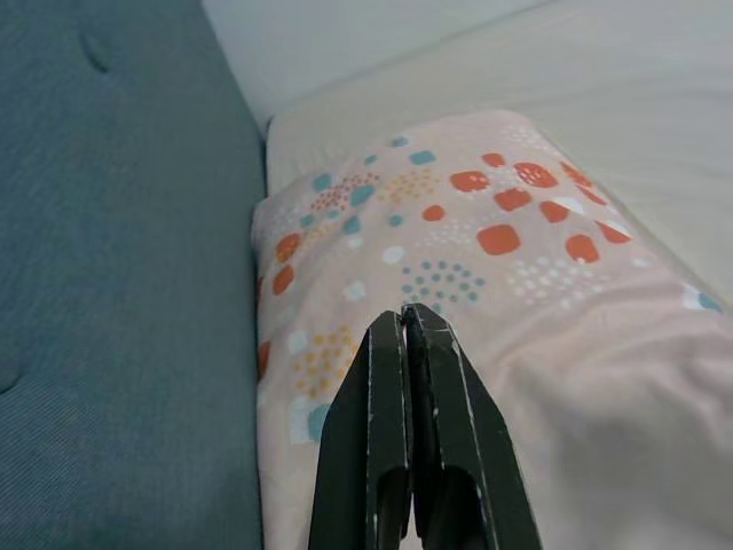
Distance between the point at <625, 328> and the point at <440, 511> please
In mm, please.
268 mm.
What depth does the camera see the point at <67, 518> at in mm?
158 mm.
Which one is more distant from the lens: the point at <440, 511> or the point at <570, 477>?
The point at <570, 477>.
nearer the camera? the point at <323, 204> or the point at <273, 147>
The point at <323, 204>.
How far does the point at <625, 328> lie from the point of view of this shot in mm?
292 mm.
